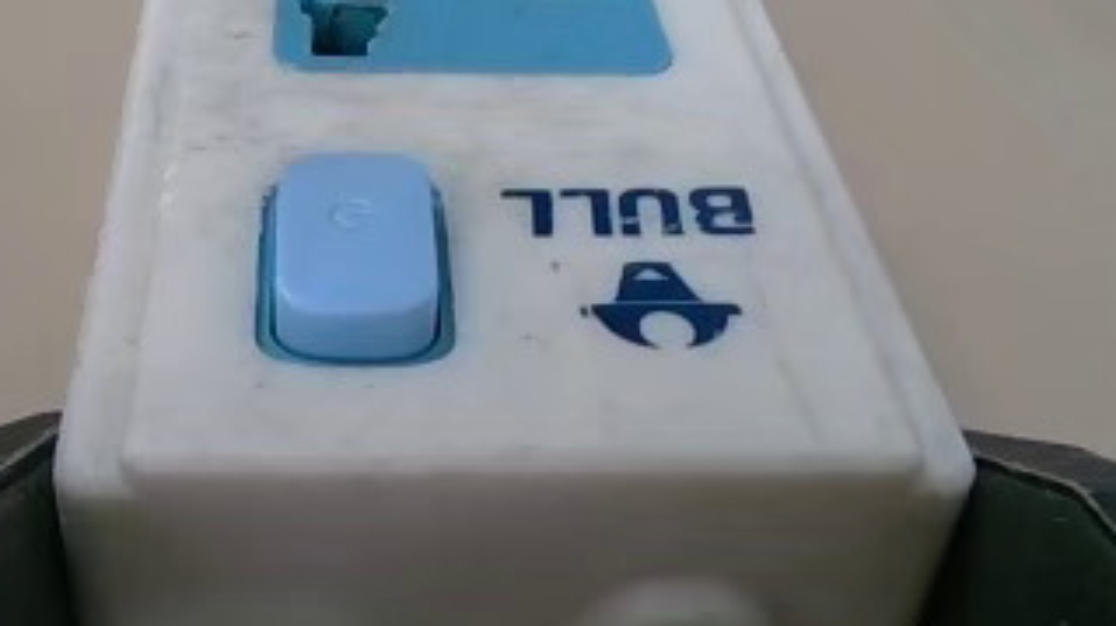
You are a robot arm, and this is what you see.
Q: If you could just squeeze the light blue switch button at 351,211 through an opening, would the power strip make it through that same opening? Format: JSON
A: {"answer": "no"}
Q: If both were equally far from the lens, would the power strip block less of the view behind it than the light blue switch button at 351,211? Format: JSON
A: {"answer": "no"}
